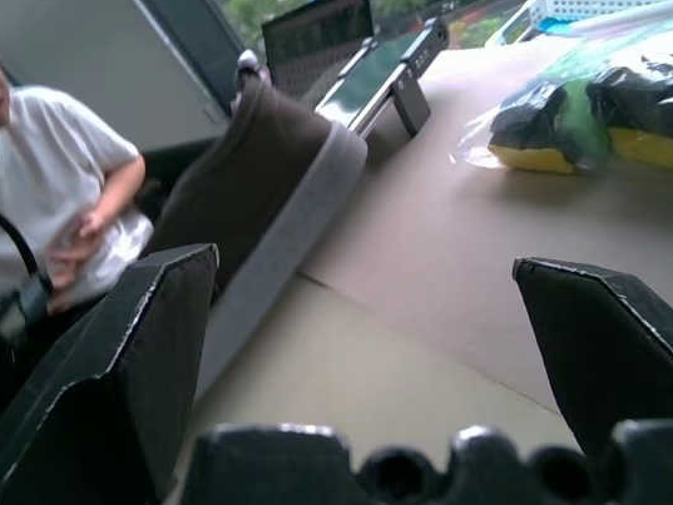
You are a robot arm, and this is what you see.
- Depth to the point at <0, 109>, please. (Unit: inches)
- 32.5in
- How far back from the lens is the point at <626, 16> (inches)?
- 15.0in
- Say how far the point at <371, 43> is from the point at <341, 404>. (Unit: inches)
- 18.5in
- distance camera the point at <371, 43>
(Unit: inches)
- 24.7in
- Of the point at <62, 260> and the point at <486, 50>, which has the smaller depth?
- The point at <486, 50>
